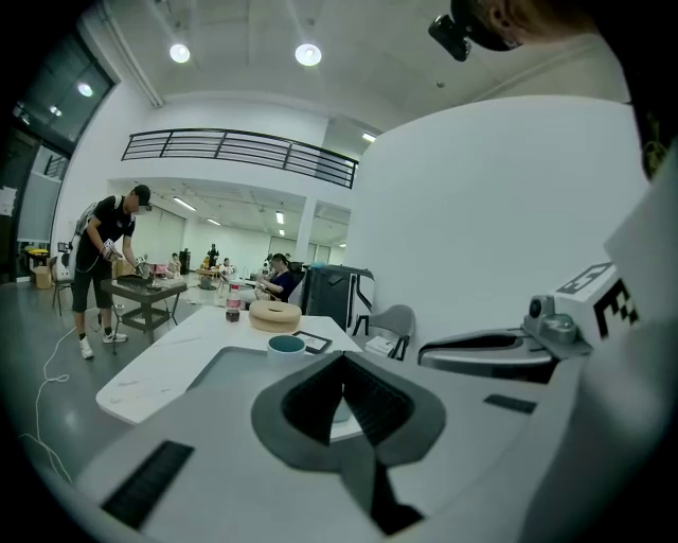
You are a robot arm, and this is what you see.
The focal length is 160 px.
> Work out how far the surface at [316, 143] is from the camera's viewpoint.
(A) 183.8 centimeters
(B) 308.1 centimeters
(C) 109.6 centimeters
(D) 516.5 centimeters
B
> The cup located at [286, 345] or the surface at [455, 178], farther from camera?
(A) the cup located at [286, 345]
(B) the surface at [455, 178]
B
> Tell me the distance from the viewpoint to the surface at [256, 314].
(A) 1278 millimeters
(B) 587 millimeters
B
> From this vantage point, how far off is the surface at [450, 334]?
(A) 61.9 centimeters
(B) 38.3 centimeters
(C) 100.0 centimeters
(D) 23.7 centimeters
C
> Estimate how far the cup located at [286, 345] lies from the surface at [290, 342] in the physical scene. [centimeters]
1.3 centimeters
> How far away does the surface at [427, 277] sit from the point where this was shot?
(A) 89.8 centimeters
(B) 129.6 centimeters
B
